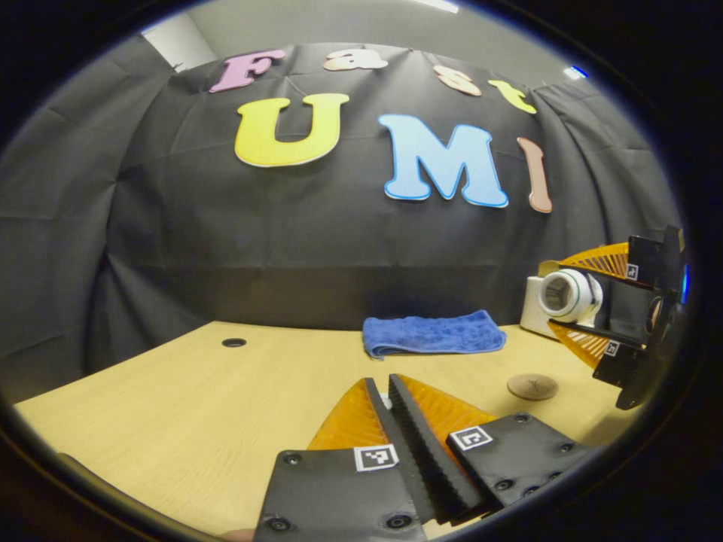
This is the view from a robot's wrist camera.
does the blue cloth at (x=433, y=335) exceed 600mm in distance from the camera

no

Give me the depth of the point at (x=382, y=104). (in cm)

60.2cm

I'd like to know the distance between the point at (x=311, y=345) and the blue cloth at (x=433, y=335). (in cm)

27.3cm

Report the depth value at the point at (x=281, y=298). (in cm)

58.9cm

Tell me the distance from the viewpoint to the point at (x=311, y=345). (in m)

0.497m

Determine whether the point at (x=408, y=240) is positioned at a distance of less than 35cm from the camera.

no

